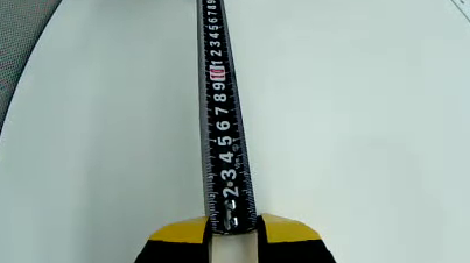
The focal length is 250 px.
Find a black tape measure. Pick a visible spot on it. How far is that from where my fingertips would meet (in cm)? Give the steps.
Where the fingertips would meet: pixel (236, 214), depth: about 12.5 cm
Black tape measure: pixel (228, 187), depth: about 11.7 cm
Ahead = object depth - fingertip depth = 11.7 - 12.5 = -0.8 cm
Right of the fingertips: about -0.5 cm
Down from the fingertips: about -1.9 cm
Total distance = sqrt(ahead^2 + right^2 + down^2) = sqrt((-0.8)^2 + (-0.5)^2 + (-1.9)^2) = 2.1 cm
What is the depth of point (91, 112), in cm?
17.2
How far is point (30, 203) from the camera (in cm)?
13.3
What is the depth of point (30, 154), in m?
0.15
